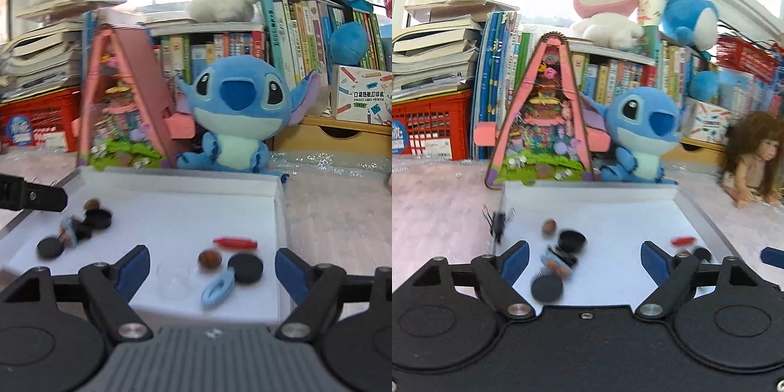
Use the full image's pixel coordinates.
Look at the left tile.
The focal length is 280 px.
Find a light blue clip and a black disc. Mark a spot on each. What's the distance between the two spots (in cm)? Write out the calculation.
Light blue clip: pixel (219, 289), depth ≈ 22.6 cm
Black disc: pixel (245, 268), depth ≈ 24.5 cm
Gap in the image plane ≈ 2.8 cm
Depth gap = 24.5 - 22.6 = 1.9 cm
Total distance = √(gap in the image plane² + depth gap²) = √(2.8² + 1.9²) = 3.4 cm
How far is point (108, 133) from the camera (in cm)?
43.1
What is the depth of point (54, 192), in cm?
18.8
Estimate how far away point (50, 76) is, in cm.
45.6
